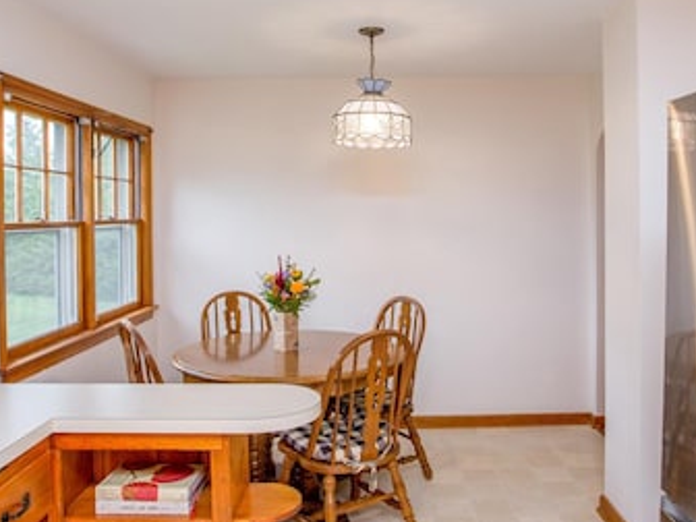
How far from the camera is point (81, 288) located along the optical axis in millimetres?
3462

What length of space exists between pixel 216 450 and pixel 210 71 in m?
3.03

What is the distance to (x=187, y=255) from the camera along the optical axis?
451 cm

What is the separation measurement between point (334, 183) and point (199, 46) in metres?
1.35

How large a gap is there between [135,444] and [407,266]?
291 cm

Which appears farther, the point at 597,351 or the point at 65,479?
the point at 597,351

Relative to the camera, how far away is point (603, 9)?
111 inches

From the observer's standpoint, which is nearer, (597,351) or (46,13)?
(46,13)

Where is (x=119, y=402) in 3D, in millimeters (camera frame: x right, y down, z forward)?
(-655, 402, 1881)

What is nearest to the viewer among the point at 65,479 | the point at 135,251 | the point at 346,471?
the point at 65,479

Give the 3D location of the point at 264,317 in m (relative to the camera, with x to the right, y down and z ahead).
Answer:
(-0.53, 0.36, 4.13)

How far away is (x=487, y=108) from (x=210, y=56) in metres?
1.91

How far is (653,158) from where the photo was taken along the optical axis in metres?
2.60

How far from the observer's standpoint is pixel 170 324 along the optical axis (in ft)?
14.9

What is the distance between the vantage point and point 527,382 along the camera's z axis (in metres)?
4.49

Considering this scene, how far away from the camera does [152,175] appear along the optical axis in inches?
172

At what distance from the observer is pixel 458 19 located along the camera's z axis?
2949 mm

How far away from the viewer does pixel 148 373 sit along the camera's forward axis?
2.73 metres

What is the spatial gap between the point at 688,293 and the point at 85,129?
10.0ft

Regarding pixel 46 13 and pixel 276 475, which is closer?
pixel 46 13

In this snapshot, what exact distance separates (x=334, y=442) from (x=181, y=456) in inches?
37.4

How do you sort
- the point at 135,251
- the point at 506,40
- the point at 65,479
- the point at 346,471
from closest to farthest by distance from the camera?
the point at 65,479 < the point at 346,471 < the point at 506,40 < the point at 135,251

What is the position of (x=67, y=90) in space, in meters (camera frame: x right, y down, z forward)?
(-1.39, -0.86, 3.15)
